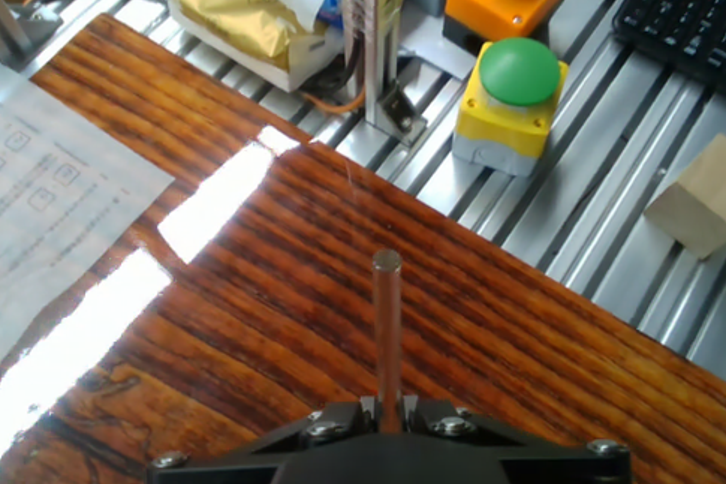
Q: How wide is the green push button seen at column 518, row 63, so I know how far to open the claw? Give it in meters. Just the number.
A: 0.059
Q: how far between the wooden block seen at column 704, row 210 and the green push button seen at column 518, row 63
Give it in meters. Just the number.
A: 0.173
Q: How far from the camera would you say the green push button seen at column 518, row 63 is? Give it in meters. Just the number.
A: 0.498
